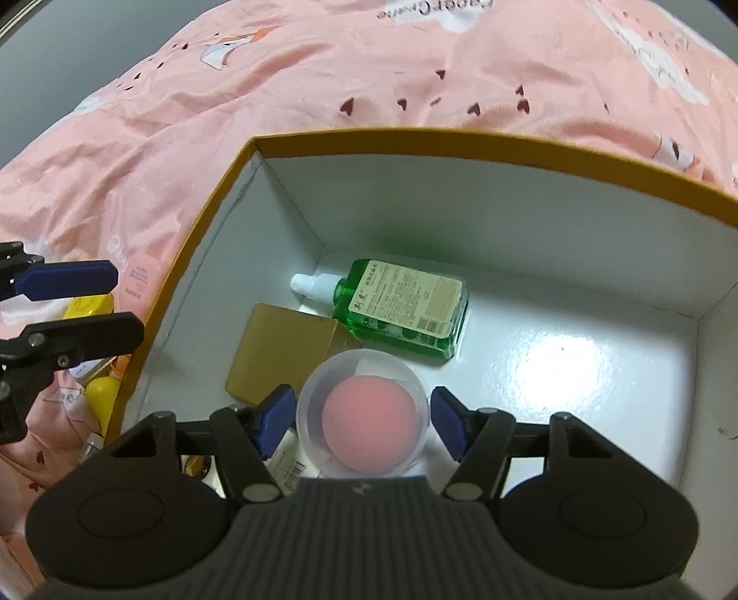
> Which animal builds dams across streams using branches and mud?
The beaver
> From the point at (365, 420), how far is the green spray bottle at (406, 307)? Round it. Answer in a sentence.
The Euclidean distance from the point at (365, 420) to the green spray bottle at (406, 307) measures 9 cm.
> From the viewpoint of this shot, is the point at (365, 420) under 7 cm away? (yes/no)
No.
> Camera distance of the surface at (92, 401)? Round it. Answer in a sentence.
Looking through the camera, the surface at (92, 401) is about 21 cm away.
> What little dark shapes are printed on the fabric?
Small hearts
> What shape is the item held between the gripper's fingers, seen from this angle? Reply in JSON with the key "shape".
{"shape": "round"}
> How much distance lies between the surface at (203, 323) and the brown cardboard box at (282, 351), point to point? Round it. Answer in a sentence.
From the surface at (203, 323) to the brown cardboard box at (282, 351) it is 5 cm.
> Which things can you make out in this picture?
A black gripper holds a clear round container with something pink in it, above a white-lined box holding a green bottle and a small brown box, with a pink patterned cloth around it.
